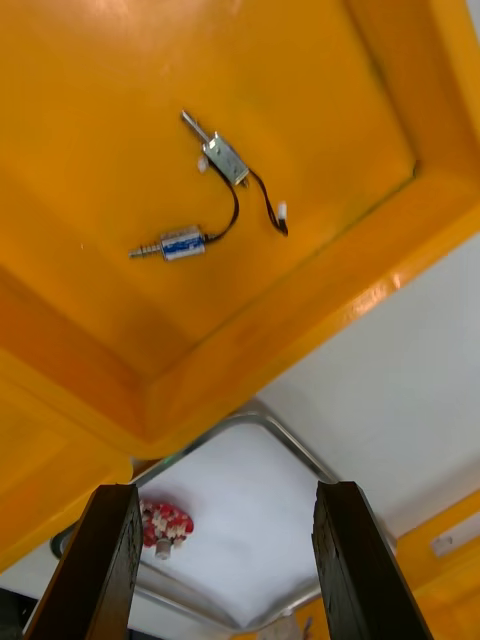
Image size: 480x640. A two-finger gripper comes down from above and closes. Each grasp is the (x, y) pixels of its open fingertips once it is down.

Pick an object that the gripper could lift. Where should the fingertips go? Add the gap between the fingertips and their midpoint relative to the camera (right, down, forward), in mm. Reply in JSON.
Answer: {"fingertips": [[189, 165], [237, 123]], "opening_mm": 39, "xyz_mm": [-11, -105, 248]}

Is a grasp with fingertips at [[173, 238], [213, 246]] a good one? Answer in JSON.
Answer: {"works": false, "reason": "finger_hits_object"}

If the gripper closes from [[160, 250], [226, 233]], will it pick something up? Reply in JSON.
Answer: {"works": false, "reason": "slips"}

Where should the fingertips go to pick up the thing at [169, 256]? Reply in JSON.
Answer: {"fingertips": [[138, 263], [223, 220]]}

